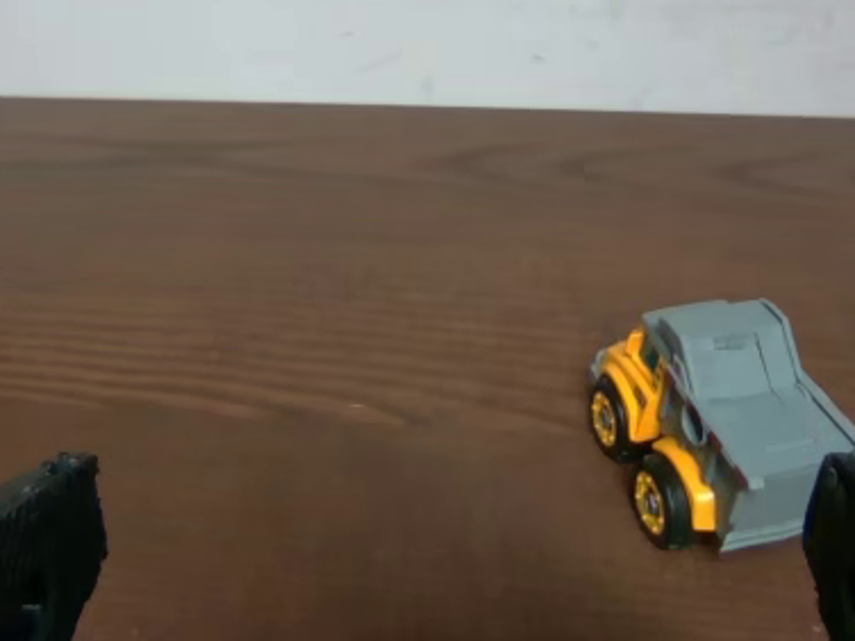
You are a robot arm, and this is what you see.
The gap between the jaw tips and the truck at (715, 412) is about 17.8 cm.
